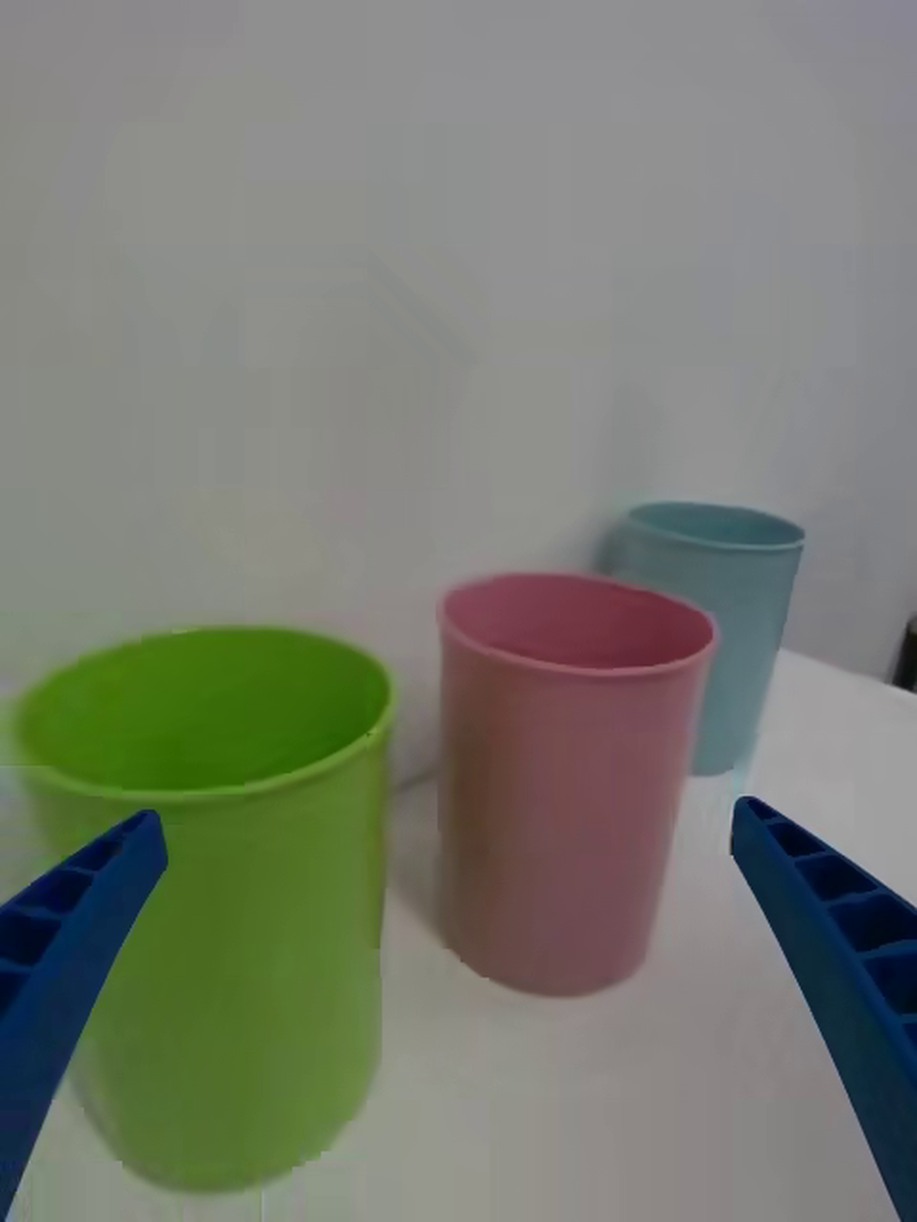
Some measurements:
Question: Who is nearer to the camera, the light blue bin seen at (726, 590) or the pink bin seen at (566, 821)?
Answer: The pink bin is the nearer one.

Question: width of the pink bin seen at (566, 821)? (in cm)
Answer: Close to 14.4 cm.

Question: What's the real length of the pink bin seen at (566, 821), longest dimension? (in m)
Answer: My estimate is 0.266 m.

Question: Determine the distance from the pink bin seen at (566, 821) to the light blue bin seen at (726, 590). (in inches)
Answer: It comes to 12.3 in.

